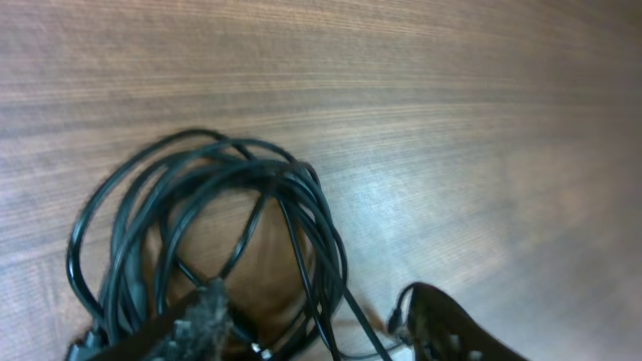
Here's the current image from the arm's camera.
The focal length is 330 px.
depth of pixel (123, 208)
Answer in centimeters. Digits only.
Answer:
14.4
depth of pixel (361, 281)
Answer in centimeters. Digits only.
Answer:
20.9
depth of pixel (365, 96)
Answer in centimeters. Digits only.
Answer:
22.4
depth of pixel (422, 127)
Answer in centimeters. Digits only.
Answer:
25.3
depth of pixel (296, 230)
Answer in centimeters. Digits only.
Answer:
18.7
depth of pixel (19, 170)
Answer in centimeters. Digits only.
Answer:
12.7
